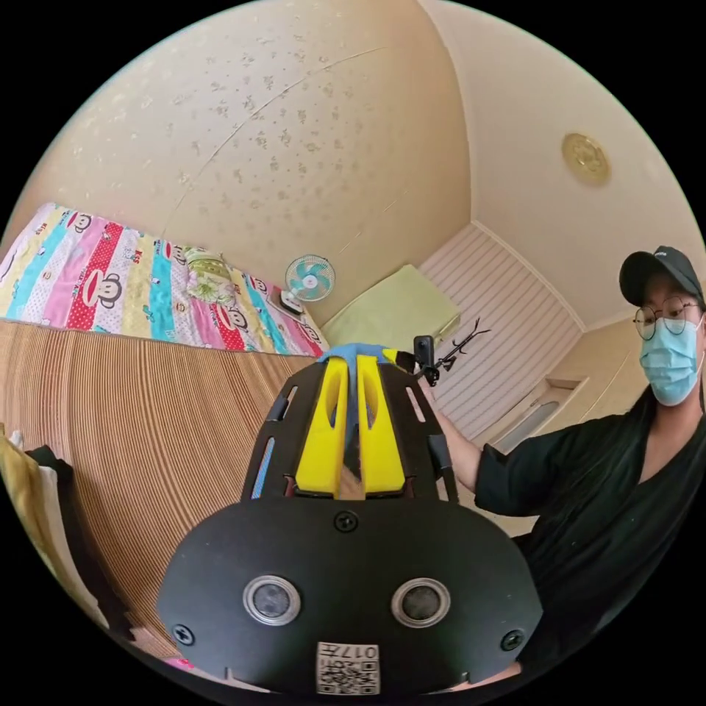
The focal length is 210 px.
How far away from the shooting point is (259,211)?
3.671ft

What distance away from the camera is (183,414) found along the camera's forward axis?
491mm

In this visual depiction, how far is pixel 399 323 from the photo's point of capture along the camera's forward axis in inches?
89.65

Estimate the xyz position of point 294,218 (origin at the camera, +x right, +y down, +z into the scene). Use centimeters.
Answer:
(-47.0, -107.6, 131.1)

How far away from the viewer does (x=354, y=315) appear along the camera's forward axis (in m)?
2.364

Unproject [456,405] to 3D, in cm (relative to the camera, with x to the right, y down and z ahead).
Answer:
(122.7, 54.6, 234.9)

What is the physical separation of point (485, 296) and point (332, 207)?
212.7 cm

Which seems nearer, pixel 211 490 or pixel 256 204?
pixel 211 490

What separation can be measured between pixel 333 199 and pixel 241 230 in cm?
74.5

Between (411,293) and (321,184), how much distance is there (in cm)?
154.5

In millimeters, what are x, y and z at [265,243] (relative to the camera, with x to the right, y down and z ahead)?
(-688, -893, 1333)

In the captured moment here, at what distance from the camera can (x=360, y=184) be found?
132.9 centimetres

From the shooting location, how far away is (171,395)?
49.0 centimetres

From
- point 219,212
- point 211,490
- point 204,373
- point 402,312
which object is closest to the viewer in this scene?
point 211,490

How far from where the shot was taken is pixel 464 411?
231.7cm

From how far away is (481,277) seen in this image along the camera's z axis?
2.349 m

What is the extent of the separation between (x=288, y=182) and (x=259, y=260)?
63.4 cm

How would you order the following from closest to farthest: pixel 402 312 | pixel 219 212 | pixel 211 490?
pixel 211 490 → pixel 219 212 → pixel 402 312

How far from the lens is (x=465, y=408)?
2.316 metres

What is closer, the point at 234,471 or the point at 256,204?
the point at 234,471

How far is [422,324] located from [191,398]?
219.2cm

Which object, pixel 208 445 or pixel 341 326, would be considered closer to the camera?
pixel 208 445

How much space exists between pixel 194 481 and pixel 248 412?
0.344 meters
